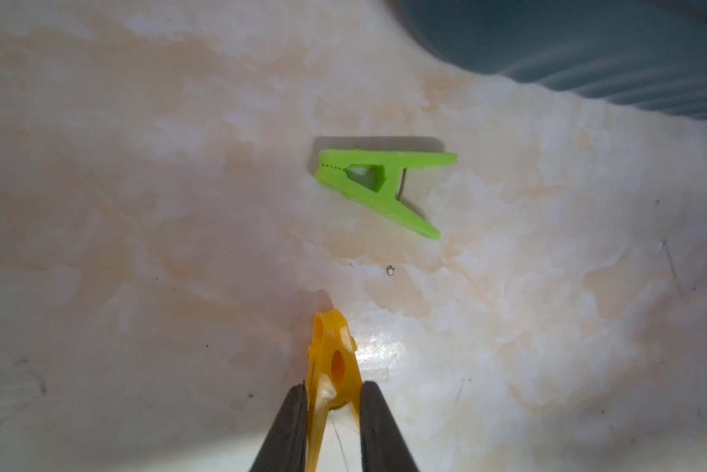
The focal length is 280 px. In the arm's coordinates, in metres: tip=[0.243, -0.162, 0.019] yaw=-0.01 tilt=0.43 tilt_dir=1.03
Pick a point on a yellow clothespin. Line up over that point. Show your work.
Yellow clothespin: at (332, 349)
Going straight down, the gripper lands at: (328, 404)
Offset right in the picture ≈ 0.001 m
Offset up in the picture ≈ 0.019 m
Picture right, in the arm's axes = (cos(yaw), sin(yaw)) = (cos(-0.01), sin(-0.01)) = (1.000, -0.010)
Picture up, in the arm's axes = (-sin(yaw), cos(yaw)) = (0.010, 1.000)
Move = offset right × picture right + offset up × picture up = 0.001 × (1.000, -0.010) + 0.019 × (0.010, 1.000) = (0.001, 0.019) m
New position = tip + move = (0.243, -0.162) + (0.001, 0.019) = (0.244, -0.143) m
Length of the move = √(0.001² + 0.019²) = 0.019 m
Already lined up (within 0.02 m)? 0.019 < 0.02, so yes
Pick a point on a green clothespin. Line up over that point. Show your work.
Green clothespin: at (376, 184)
Going straight down, the gripper lands at: (328, 404)
Offset right in the picture ≈ 0.017 m
Offset up in the picture ≈ 0.069 m
Picture right, in the arm's axes = (cos(yaw), sin(yaw)) = (cos(-0.01), sin(-0.01)) = (1.000, -0.010)
Picture up, in the arm's axes = (-sin(yaw), cos(yaw)) = (0.010, 1.000)
Move = offset right × picture right + offset up × picture up = 0.017 × (1.000, -0.010) + 0.069 × (0.010, 1.000) = (0.018, 0.069) m
New position = tip + move = (0.243, -0.162) + (0.018, 0.069) = (0.261, -0.093) m
Length of the move = √(0.018² + 0.069²) = 0.071 m
Already lined up (within 0.02 m)? 0.071 ≥ 0.02, so no
